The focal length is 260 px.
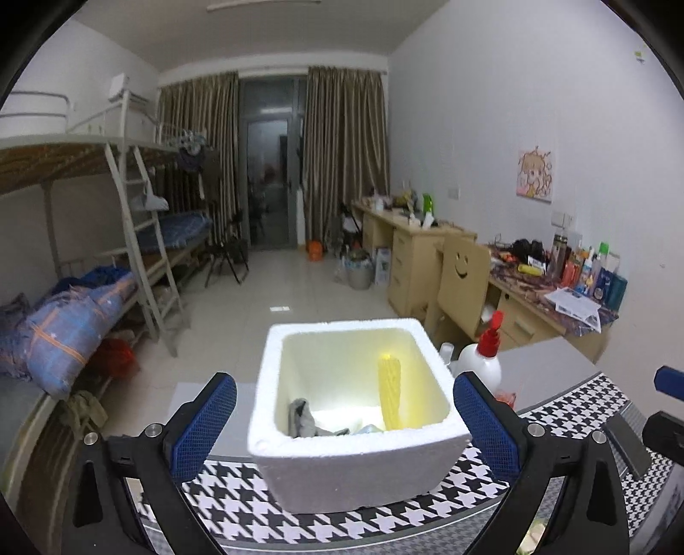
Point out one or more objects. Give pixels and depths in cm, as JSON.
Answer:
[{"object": "white foam box", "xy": [359, 465], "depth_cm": 16.7}, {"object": "grey cloth", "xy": [301, 420], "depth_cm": 26.6}, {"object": "upright yellow sponge", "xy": [389, 395], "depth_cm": 25.6}]

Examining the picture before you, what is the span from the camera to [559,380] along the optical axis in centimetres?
40.2

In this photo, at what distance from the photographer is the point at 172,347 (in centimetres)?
150.4

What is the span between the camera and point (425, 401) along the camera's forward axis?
24.1cm

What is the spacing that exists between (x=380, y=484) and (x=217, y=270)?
10.594 ft

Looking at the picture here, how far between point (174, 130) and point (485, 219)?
3910 mm

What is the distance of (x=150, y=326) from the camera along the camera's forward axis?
156.4 centimetres

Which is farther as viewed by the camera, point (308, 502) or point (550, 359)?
point (550, 359)

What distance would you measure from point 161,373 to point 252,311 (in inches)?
37.96

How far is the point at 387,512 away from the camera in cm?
23.0

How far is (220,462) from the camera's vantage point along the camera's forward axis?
10.84 inches

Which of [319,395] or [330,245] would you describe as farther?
[330,245]

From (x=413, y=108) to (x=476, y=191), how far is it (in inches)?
61.62

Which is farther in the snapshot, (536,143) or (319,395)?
(536,143)

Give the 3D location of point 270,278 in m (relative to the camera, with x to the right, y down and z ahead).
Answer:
(-0.804, -0.205, 2.815)

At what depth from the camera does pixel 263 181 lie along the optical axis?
3360 millimetres

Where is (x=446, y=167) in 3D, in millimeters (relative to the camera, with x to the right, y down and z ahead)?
(937, -1187, 2061)

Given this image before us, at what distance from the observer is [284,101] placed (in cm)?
289.7
